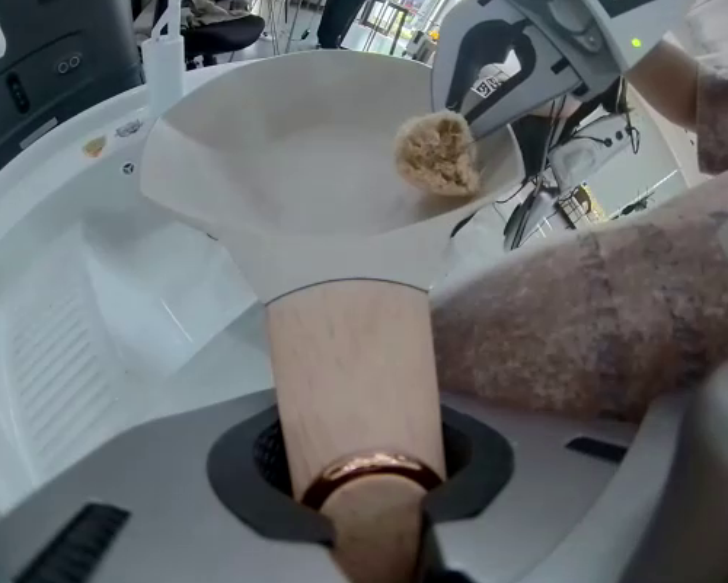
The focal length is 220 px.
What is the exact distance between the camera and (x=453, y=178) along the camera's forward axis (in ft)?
0.38

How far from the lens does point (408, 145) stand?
0.378 feet

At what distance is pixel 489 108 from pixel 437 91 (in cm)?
3.9

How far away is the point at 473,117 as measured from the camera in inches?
4.59

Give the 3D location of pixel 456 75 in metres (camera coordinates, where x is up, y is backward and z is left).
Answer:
(0.149, -0.105, -0.066)

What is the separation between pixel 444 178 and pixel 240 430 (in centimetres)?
15.9

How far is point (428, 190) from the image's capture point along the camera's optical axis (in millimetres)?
128

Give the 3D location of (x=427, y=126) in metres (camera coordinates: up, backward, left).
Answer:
(0.097, -0.107, -0.038)

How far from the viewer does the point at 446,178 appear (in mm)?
119

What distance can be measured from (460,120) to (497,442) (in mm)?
155

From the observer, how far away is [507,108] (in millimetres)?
103

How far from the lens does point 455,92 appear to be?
4.38 inches

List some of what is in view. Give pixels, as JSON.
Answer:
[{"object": "copper-coloured ring", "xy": [363, 470]}]

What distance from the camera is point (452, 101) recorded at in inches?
4.53
